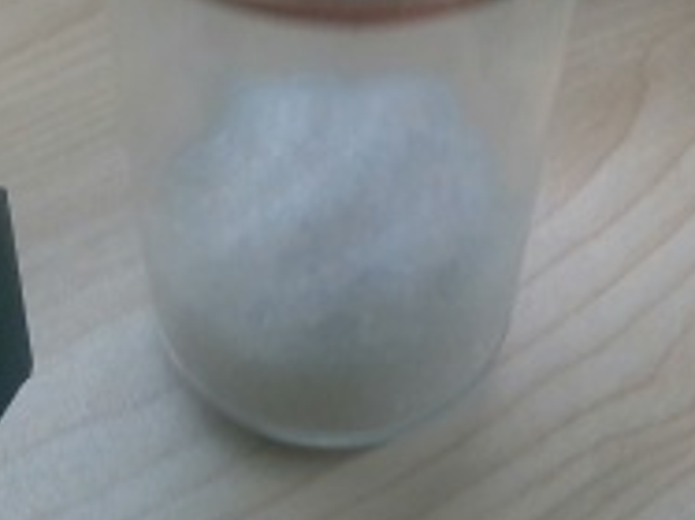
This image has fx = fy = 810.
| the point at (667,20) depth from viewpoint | 9 in. |
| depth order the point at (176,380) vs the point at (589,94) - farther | The point at (589,94). |
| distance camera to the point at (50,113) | 8 in. |
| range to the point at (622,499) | 6 in. |
